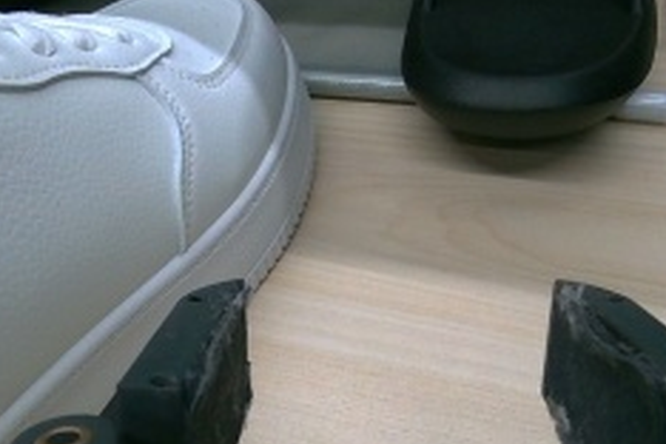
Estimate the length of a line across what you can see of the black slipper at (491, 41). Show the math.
Physical size ~ 8.8 cm
Opposite edges: (405, 41), (653, 41)
Size in the image = 653 - 405 = 248 px
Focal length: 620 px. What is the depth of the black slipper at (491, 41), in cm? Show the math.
Distance = focal length * physical size / size in the image = 620 * 8.8 / 248 = 22.0 cm
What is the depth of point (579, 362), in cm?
8.9
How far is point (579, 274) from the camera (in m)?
0.189
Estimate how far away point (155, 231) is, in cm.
15.5
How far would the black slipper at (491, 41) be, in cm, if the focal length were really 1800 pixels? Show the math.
Distance = focal length * physical size / size in the image = 1800 * 8.8 / 248 = 63.9 cm
